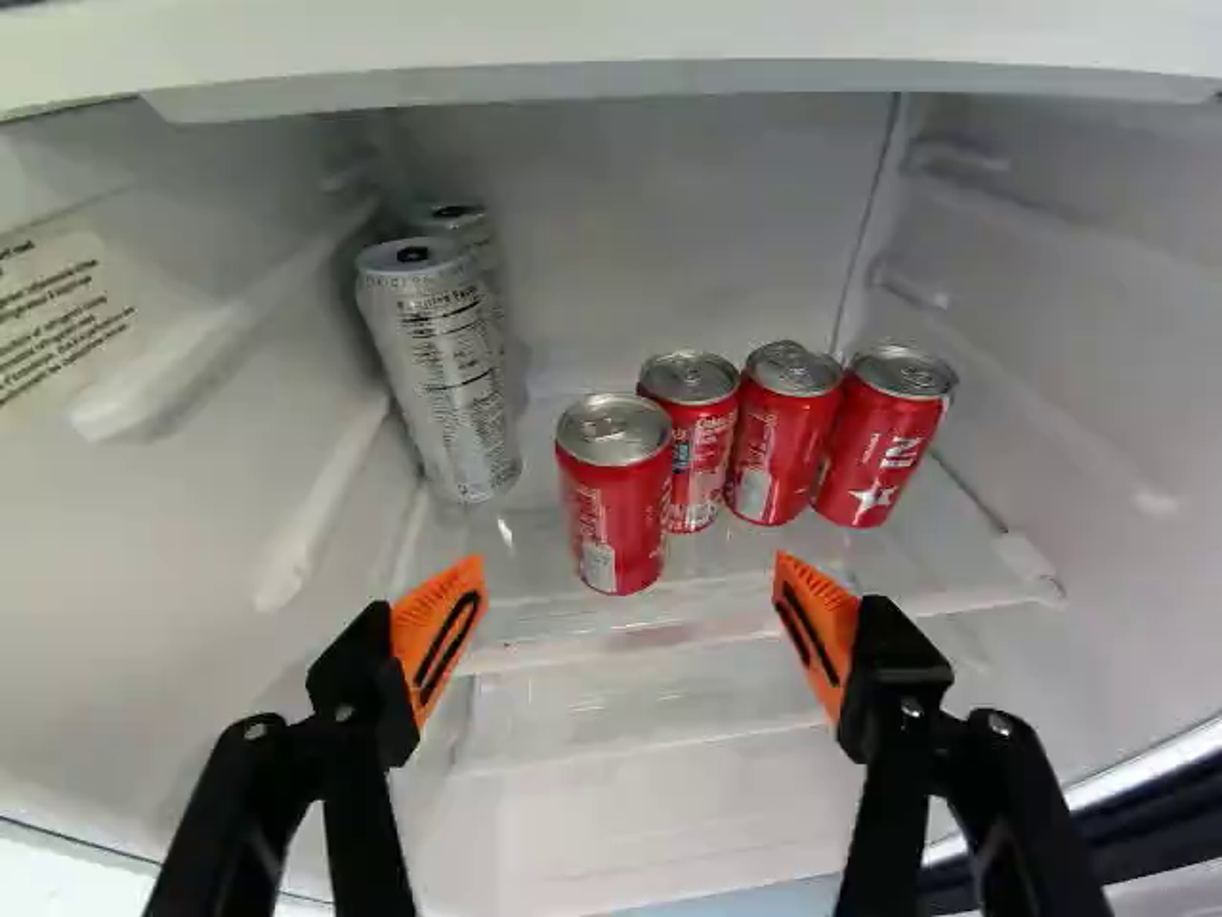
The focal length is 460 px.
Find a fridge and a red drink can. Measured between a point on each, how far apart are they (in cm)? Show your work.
Fridge: pixel (214, 488), depth ~ 15.4 cm
Red drink can: pixel (613, 438), depth ~ 20.8 cm
Gap across the image ~ 13.6 cm
Depth gap = 20.8 - 15.4 = 5.4 cm
Straight-line distance = sqrt(gap across the image**2 + depth gap**2) = sqrt(13.6**2 + 5.4**2) = 14.6 cm
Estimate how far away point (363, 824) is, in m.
0.088
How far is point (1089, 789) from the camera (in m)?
0.260
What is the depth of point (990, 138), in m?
0.273
